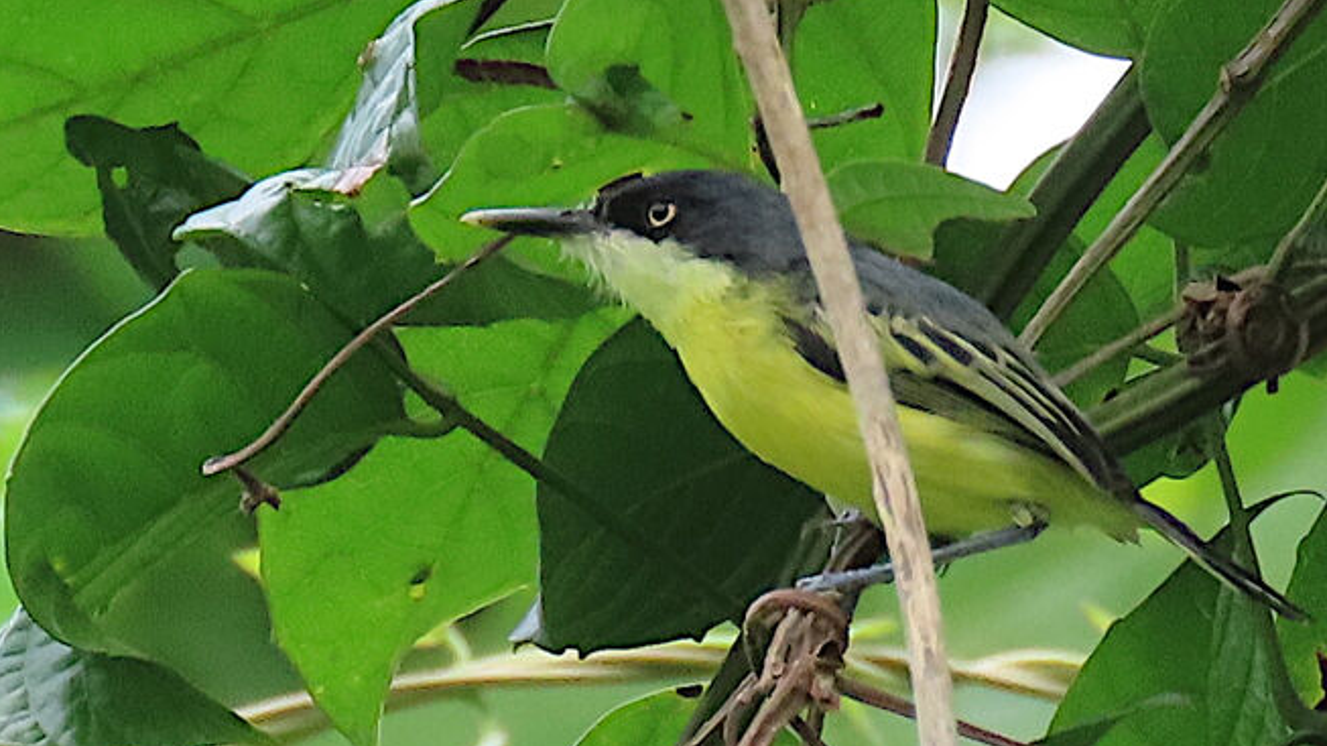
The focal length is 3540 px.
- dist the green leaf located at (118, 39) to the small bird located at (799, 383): 3 inches.
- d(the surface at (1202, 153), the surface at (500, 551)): 3 inches.
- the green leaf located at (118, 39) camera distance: 13 inches.
